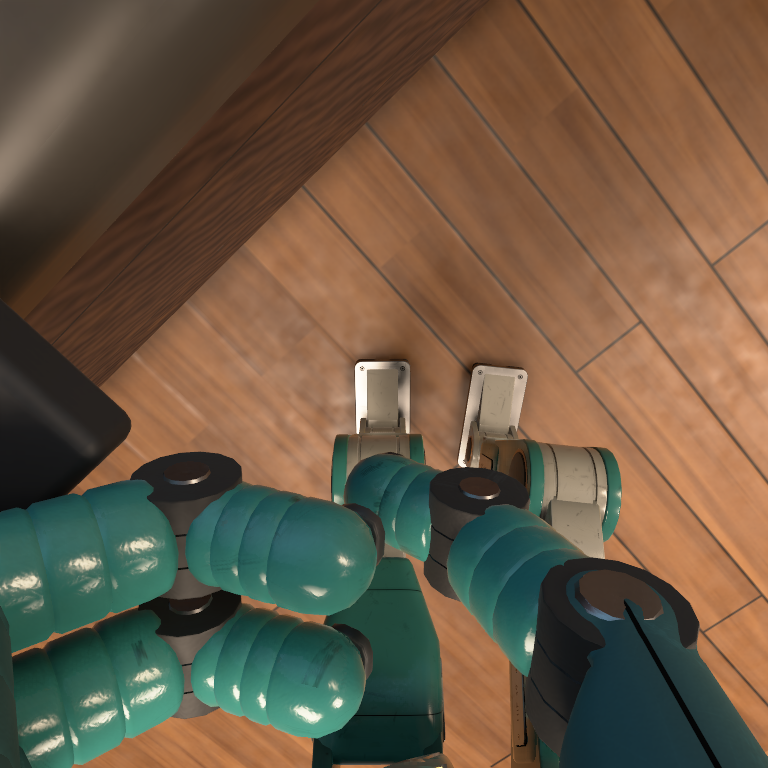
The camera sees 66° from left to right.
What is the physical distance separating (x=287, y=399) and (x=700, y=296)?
2.422ft

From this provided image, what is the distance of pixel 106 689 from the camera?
0.082m

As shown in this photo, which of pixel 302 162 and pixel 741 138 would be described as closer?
pixel 302 162

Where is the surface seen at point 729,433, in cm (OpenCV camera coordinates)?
(63.3, 9.1, 108.3)

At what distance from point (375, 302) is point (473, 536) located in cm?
93.3

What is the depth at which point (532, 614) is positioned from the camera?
0.083 meters

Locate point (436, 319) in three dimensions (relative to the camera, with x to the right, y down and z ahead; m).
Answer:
(0.091, -0.112, 1.023)

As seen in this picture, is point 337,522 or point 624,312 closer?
point 337,522

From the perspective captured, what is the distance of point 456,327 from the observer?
1.027 m

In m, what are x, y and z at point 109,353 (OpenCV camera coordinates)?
(-0.377, -0.042, 0.811)

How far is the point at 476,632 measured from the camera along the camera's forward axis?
1228 mm

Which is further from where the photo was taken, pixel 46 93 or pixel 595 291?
pixel 595 291

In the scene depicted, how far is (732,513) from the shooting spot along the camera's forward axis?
113.5cm

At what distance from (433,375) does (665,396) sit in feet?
1.376

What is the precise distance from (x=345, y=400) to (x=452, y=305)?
0.256m

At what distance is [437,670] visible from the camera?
0.507 m

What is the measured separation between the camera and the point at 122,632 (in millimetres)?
87

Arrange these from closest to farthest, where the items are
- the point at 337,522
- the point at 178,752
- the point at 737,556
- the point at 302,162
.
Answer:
the point at 337,522
the point at 302,162
the point at 737,556
the point at 178,752

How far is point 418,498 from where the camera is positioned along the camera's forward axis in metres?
0.110

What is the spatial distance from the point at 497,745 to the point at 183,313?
1149 millimetres

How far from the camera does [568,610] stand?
0.077m

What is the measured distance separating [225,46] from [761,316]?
114.8 centimetres

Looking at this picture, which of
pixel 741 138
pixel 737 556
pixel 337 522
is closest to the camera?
pixel 337 522
